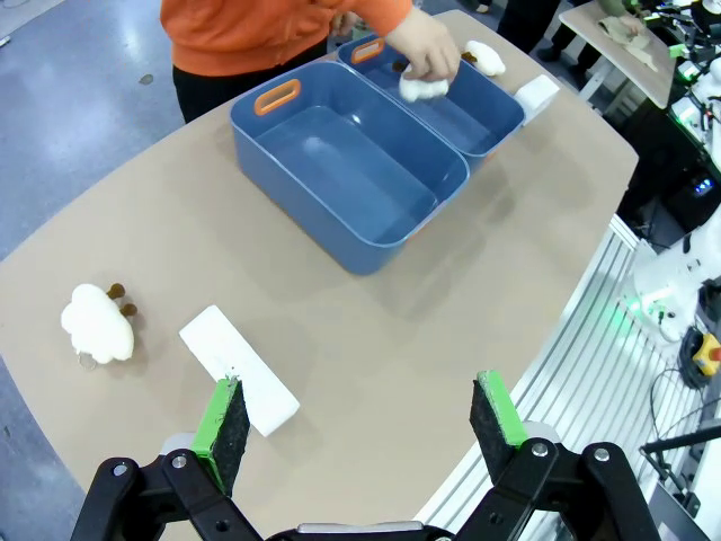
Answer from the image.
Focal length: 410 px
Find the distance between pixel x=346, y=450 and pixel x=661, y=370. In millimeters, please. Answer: 778 millimeters
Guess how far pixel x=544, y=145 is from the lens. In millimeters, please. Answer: 712 millimeters
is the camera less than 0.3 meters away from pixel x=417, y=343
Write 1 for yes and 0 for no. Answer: 0
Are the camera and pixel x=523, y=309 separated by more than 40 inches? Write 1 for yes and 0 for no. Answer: 0
